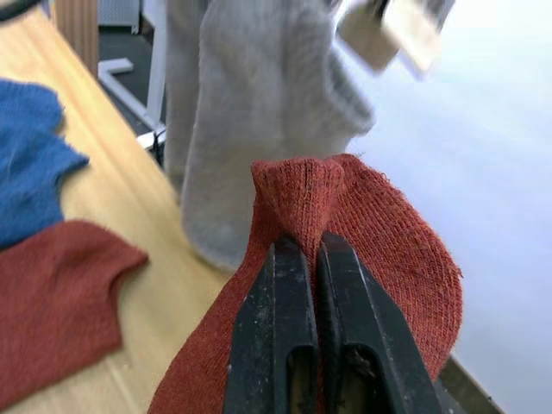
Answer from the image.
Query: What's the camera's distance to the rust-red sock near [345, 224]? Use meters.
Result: 0.111 meters
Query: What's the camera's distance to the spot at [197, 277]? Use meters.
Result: 0.254 meters
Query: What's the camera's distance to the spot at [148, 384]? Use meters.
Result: 0.196 meters
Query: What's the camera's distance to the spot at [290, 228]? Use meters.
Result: 0.091 meters
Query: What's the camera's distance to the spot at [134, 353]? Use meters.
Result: 0.204 meters
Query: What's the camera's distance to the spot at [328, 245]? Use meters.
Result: 0.089 meters
